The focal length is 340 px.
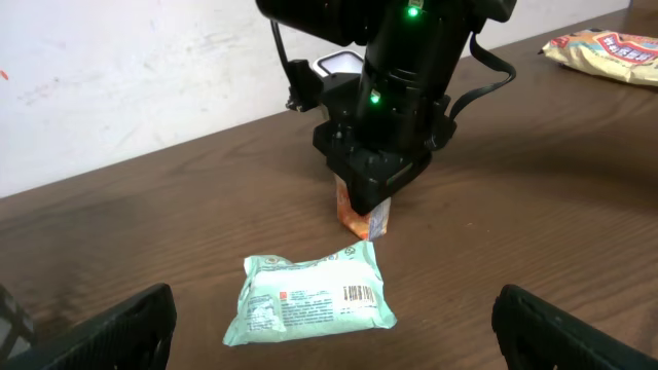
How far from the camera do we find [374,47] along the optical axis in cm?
20.1

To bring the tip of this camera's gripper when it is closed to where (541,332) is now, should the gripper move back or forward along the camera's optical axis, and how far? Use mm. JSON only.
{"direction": "back", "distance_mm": 21}

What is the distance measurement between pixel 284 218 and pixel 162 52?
33.5 centimetres

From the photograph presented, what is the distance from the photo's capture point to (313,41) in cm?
56.2

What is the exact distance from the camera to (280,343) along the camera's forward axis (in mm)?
252

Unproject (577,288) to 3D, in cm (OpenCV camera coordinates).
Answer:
(18.8, 7.9, 25.2)

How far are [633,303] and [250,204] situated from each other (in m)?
0.36

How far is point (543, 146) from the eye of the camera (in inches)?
16.02

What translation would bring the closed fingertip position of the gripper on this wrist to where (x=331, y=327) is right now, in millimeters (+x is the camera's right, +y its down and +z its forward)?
(1, 71, 151)

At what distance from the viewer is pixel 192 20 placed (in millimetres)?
491

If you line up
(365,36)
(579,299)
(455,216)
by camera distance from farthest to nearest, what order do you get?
1. (455,216)
2. (579,299)
3. (365,36)

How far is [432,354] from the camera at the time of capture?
0.753ft

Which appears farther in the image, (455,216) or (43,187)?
(43,187)

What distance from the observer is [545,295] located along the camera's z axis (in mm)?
251

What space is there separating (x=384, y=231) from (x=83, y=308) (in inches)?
11.45

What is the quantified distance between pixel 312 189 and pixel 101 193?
312mm

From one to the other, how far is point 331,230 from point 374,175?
128 millimetres

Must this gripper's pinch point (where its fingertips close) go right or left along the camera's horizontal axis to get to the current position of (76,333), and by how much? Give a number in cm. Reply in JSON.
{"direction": "left", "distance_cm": 4.9}

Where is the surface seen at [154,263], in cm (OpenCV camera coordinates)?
(-18.2, 8.0, 34.2)

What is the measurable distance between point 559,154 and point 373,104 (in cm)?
29.6

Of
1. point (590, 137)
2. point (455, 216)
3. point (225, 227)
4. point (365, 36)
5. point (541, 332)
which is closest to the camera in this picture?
point (541, 332)

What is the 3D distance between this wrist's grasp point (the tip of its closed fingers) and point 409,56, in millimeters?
150

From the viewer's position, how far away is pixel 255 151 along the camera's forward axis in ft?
1.65

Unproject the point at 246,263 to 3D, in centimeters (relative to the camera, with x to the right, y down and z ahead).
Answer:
(-7.6, 6.9, 29.6)

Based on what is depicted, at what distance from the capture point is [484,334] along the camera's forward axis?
23.5cm

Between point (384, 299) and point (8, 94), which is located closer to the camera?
point (384, 299)
